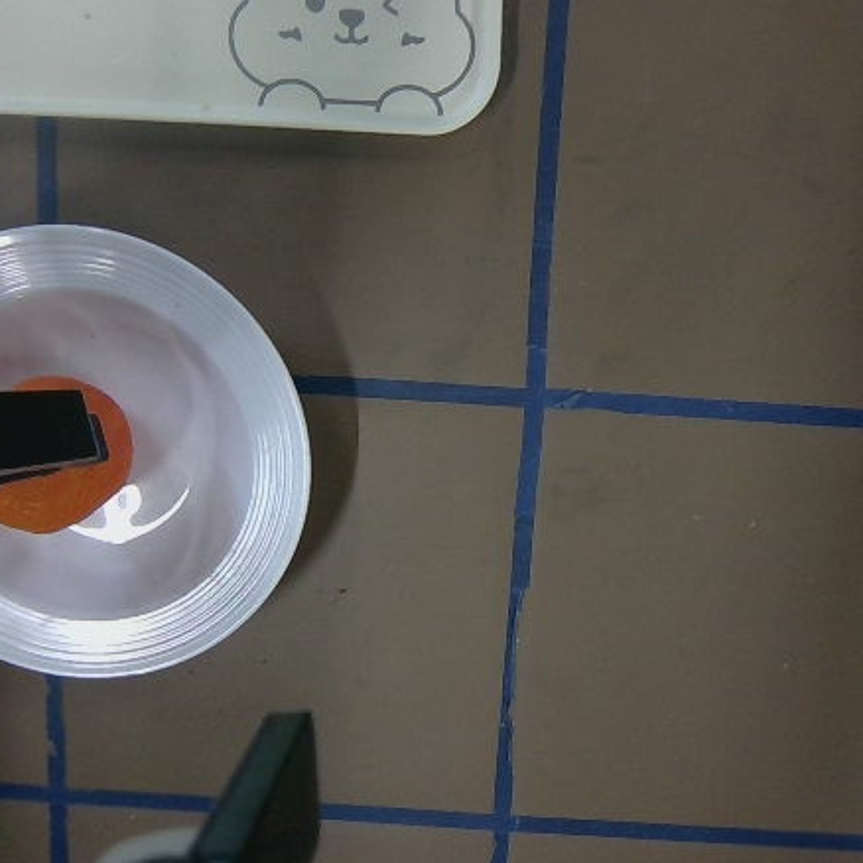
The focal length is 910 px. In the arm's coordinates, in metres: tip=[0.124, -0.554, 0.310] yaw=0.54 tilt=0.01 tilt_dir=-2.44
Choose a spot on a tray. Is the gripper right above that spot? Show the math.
Tray: at (361, 28)
Going straight down, the gripper lands at: (553, 453)
Gap right in the image ≈ -0.089 m
Gap up in the image ≈ 0.208 m
Image right, in the arm's axes = (cos(yaw), sin(yaw)) = (cos(0.54), sin(0.54)) = (0.858, 0.514)
Image up, in the arm's axes = (-sin(yaw), cos(yaw)) = (-0.514, 0.858)
Move = gap right · image right + gap up · image up = -0.089 · (0.858, 0.514) + 0.208 · (-0.514, 0.858) = (-0.183, 0.133) m
New position = tip + move = (0.124, -0.554) + (-0.183, 0.133) = (-0.059, -0.421) m
Distance to move = √((-0.183)² + 0.133²) = 0.226 m
Lined up (within 0.02 m)? 0.226 ≥ 0.02, so no
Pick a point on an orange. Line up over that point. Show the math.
Orange: at (40, 505)
Going straight down, the gripper lands at: (553, 453)
Gap right in the image ≈ -0.230 m
Gap up in the image ≈ -0.010 m
Image right, in the arm's axes = (cos(yaw), sin(yaw)) = (cos(0.54), sin(0.54)) = (0.858, 0.514)
Image up, in the arm's axes = (-sin(yaw), cos(yaw)) = (-0.514, 0.858)
Move = gap right · image right + gap up · image up = -0.230 · (0.858, 0.514) + (-0.010) · (-0.514, 0.858) = (-0.192, -0.127) m
New position = tip + move = (0.124, -0.554) + (-0.192, -0.127) = (-0.068, -0.681) m
Distance to move = √((-0.192)² + (-0.127)²) = 0.230 m
Already lined up (within 0.02 m)? 0.230 ≥ 0.02, so no
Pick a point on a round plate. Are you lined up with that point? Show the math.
Round plate: at (142, 586)
Going straight down, the gripper lands at: (553, 453)
Gap right in the image ≈ -0.210 m
Gap up in the image ≈ -0.064 m
Image right, in the arm's axes = (cos(yaw), sin(yaw)) = (cos(0.54), sin(0.54)) = (0.858, 0.514)
Image up, in the arm's axes = (-sin(yaw), cos(yaw)) = (-0.514, 0.858)
Move = gap right · image right + gap up · image up = -0.210 · (0.858, 0.514) + (-0.064) · (-0.514, 0.858) = (-0.147, -0.163) m
New position = tip + move = (0.124, -0.554) + (-0.147, -0.163) = (-0.023, -0.717) m
Distance to move = √((-0.147)² + (-0.163)²) = 0.219 m
Lined up (within 0.02 m)? 0.219 ≥ 0.02, so no
